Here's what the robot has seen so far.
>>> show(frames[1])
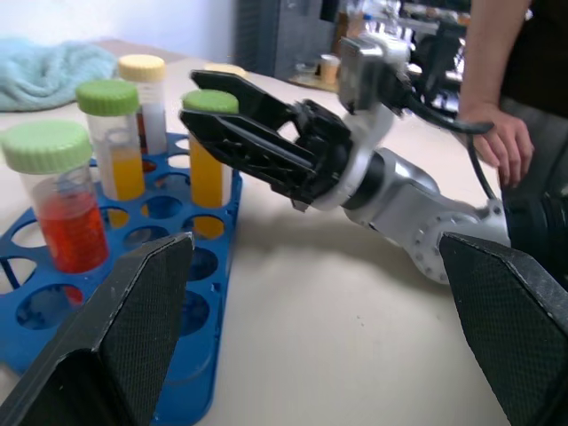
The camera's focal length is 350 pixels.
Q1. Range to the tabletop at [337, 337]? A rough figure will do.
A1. 224 mm

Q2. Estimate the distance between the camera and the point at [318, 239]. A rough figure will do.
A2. 300 mm

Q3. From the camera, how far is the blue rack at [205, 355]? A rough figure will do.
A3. 160 mm

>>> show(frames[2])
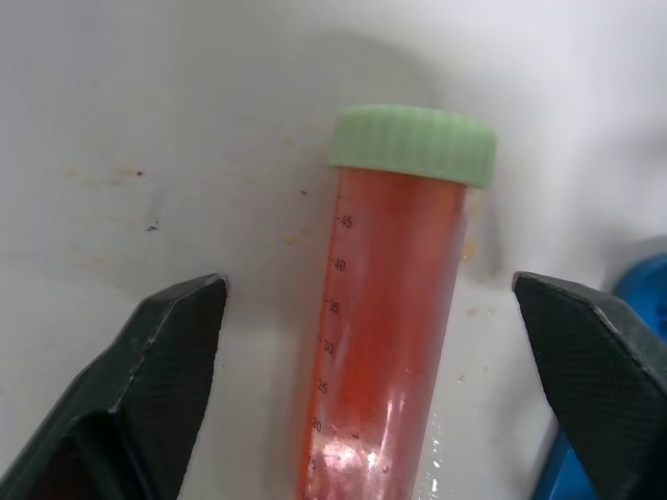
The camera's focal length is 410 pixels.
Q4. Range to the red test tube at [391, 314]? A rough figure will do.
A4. 85 mm

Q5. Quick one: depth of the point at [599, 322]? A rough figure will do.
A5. 68 mm

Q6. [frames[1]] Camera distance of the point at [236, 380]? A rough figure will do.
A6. 192 mm

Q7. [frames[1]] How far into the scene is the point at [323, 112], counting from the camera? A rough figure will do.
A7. 239 mm

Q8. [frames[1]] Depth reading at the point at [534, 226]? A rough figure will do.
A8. 224 mm

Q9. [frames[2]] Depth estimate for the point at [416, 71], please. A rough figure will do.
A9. 96 mm

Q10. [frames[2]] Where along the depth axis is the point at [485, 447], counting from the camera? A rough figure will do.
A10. 116 mm

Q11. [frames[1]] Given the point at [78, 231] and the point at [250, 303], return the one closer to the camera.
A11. the point at [78, 231]

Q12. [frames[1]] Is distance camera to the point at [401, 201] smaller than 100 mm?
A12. no

